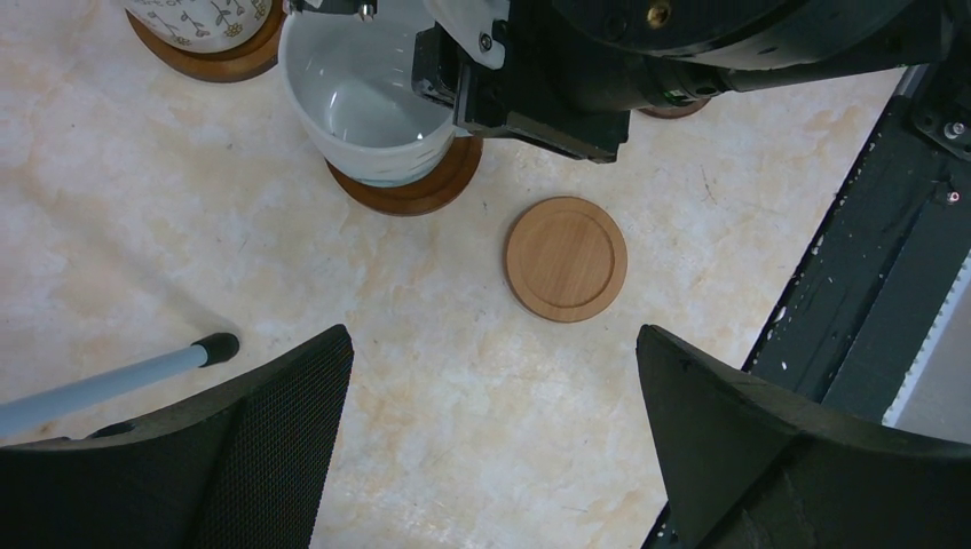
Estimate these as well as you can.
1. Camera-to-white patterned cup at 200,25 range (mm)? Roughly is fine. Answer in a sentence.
The white patterned cup at 200,25 lies at roughly 287 mm from the camera.
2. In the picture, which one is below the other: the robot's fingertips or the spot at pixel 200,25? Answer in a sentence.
In the picture, the robot's fingertips are below the spot at pixel 200,25.
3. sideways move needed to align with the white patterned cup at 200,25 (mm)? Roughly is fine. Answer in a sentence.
The TCP must translate sideways to align with the white patterned cup at 200,25, by 172 mm left.
